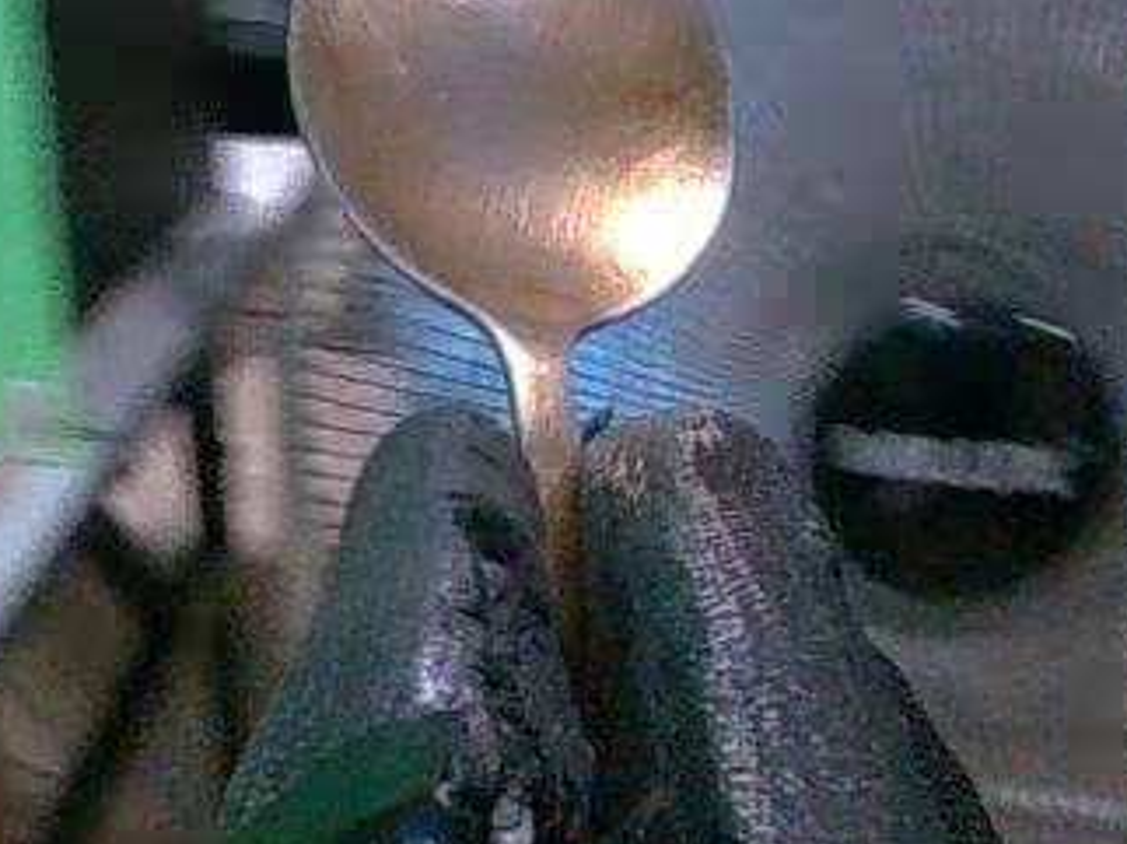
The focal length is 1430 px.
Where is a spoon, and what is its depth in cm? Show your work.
Position in the image: (505, 68)
Endpoints: (397, 264), (725, 83)
Size in the image = √((725 - 397)² + (264 - 83)²) = 375 px
Real size ≈ 3.5 cm
Depth = focal length × real size / size in the image = 1430 × 3.5 / 375 = 13.3 cm
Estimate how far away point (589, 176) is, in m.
0.13
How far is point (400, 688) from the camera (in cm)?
6.4
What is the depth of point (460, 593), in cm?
7.0
